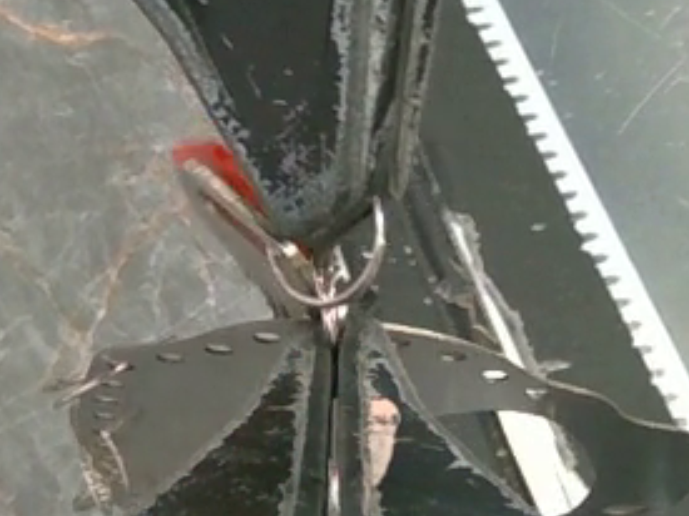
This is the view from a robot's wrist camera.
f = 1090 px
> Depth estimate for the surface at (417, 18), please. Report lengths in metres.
Close to 0.120 metres.
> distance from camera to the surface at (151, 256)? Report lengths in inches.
Depth: 18.1 inches.
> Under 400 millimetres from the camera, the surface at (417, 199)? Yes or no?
no
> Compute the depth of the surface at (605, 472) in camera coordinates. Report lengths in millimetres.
Estimated at 413 millimetres.
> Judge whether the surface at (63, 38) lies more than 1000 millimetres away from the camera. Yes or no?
no
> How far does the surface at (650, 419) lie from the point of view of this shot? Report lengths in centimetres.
43.1 centimetres or so.
